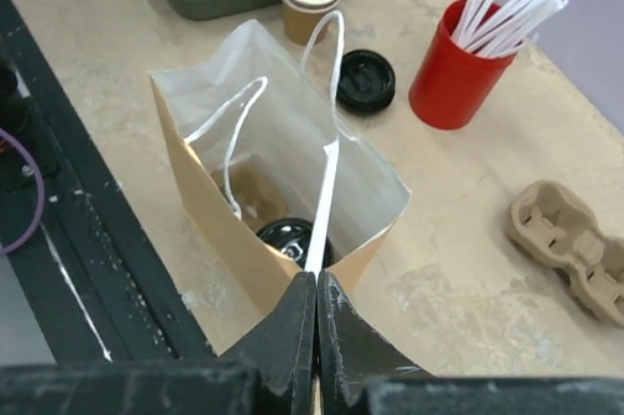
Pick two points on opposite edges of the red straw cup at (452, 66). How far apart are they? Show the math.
Real span ≈ 10.1 cm
Edge pixels: (428, 49), (489, 92)
Apparent span = √((489 - 428)² + (92 - 49)²) = 75 px
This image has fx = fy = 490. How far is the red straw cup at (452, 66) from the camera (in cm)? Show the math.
Distance = focal length × real span / apparent span = 490 × 10.1 / 75 = 66.0 cm
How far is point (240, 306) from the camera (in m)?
0.589
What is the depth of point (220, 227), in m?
0.442
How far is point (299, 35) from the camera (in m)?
0.722
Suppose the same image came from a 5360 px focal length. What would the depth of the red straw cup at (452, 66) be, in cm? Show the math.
Distance = focal length × real span / apparent span = 5360 × 10.1 / 75 = 721.8 cm
